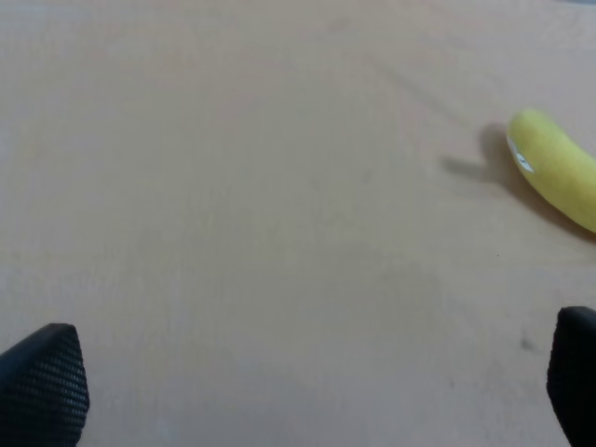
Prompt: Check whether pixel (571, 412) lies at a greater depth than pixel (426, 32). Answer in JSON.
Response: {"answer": false}

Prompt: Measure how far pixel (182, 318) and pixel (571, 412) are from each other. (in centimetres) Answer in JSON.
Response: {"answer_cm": 30.2}

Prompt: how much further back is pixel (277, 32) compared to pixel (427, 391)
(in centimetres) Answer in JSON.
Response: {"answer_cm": 18.4}

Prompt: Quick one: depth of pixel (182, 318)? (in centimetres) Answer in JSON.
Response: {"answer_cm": 38.2}

